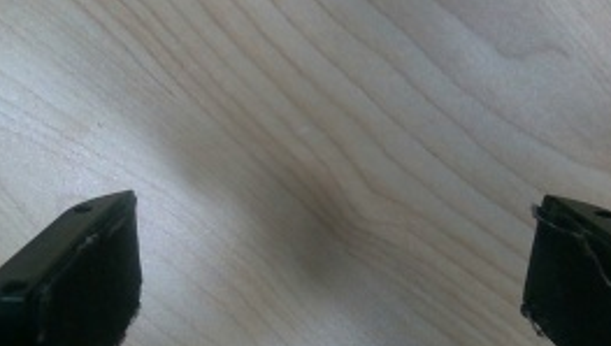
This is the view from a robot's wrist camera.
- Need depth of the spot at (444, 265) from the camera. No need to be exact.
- 16 centimetres
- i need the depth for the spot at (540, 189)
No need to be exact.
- 16 centimetres
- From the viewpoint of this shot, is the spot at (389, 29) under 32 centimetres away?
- yes
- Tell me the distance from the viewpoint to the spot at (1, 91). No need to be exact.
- 14 centimetres
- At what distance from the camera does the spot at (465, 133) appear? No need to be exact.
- 15 centimetres
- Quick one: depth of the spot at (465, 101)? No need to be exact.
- 15 centimetres
